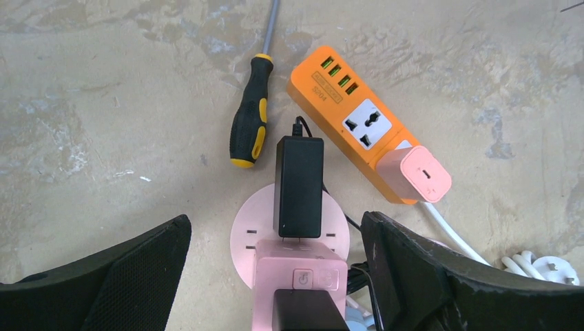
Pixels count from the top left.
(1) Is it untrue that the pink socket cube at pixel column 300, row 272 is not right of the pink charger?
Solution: no
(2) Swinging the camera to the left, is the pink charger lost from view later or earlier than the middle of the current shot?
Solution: earlier
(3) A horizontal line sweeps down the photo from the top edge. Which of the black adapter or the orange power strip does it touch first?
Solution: the orange power strip
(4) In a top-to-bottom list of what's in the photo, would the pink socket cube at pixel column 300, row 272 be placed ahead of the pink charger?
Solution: no
